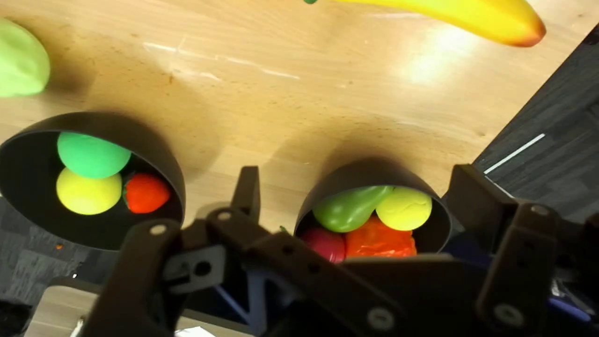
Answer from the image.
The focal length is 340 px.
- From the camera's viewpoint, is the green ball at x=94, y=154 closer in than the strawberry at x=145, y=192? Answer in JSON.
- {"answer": true}
